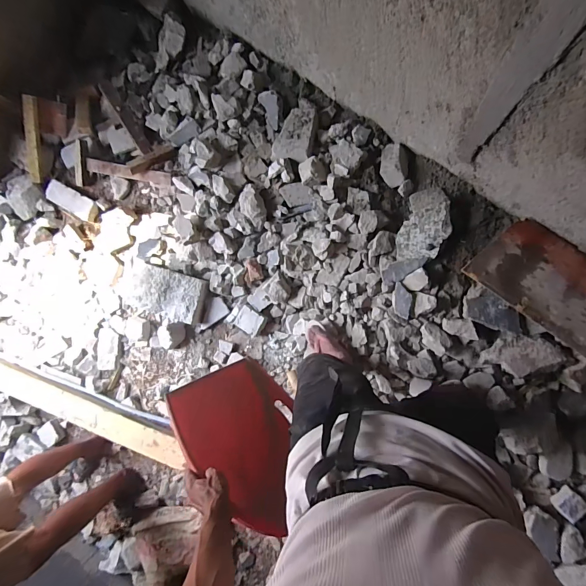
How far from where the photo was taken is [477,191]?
132.7 cm

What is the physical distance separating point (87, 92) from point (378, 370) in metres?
1.763

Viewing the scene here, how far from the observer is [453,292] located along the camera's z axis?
1.347m

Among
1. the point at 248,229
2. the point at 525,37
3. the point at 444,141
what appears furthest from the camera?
the point at 248,229

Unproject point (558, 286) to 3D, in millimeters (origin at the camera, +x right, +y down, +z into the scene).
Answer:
(925, -21, 1198)

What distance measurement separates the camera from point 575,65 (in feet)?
2.201

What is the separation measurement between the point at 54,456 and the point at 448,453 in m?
1.526

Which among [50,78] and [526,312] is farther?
[50,78]

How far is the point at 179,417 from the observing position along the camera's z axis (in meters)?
0.751

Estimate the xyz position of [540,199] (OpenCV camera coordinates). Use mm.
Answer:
(801, -304, 1115)

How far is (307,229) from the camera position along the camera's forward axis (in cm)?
140.5

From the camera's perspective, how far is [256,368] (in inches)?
42.33

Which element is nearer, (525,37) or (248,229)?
(525,37)

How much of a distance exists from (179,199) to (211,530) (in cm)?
134.7

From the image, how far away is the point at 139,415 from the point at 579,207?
5.910 ft

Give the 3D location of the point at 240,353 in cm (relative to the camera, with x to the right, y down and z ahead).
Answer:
(-22.7, 26.1, 149.5)

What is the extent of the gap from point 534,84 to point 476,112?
20.4cm

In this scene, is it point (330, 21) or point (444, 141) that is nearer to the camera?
point (330, 21)

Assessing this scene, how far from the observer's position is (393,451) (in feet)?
1.439

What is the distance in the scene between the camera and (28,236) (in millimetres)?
1614

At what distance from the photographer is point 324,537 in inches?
12.08

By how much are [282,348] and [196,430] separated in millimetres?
720

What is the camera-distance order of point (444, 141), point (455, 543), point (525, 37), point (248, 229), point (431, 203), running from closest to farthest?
1. point (455, 543)
2. point (525, 37)
3. point (444, 141)
4. point (431, 203)
5. point (248, 229)
